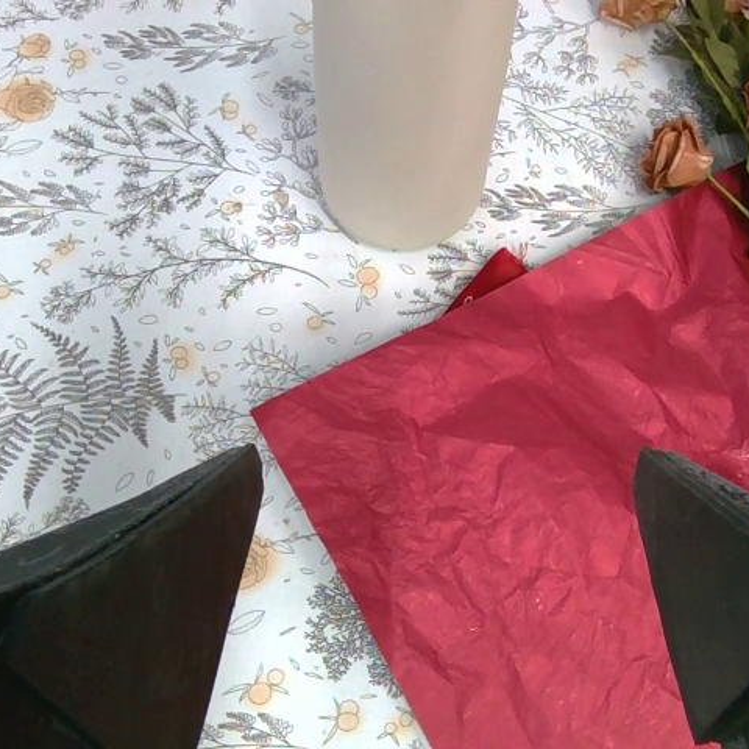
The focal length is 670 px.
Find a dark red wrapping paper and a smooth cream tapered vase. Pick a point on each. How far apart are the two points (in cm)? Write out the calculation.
Dark red wrapping paper: pixel (454, 445), depth ≈ 36.8 cm
Smooth cream tapered vase: pixel (409, 53), depth ≈ 25.4 cm
Offset in the image plane ≈ 16.0 cm
Depth offset = 36.8 − 25.4 = 11.4 cm
Total distance = √(offset in the image plane² + depth offset²) = √(16.0² + 11.4²) = 19.6 cm
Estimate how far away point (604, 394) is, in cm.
39.7
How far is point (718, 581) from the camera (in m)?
0.103
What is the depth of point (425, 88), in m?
0.272
